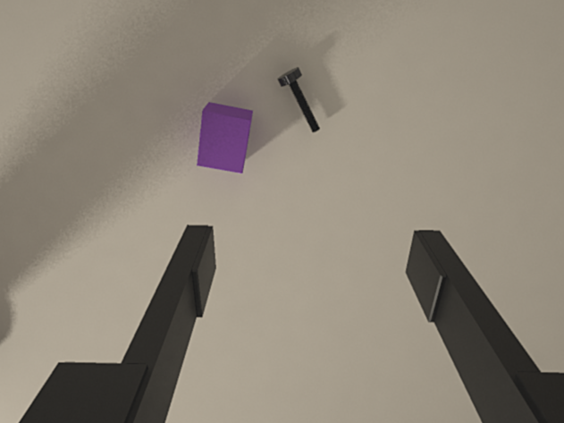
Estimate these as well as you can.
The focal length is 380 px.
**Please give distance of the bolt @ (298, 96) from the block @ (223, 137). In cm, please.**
4.4 centimetres

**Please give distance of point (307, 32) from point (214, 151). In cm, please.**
7.5 centimetres

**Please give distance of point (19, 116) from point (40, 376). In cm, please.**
20.1 centimetres

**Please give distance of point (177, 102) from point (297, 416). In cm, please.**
26.6 centimetres

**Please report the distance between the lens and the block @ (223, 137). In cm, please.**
18.6 centimetres

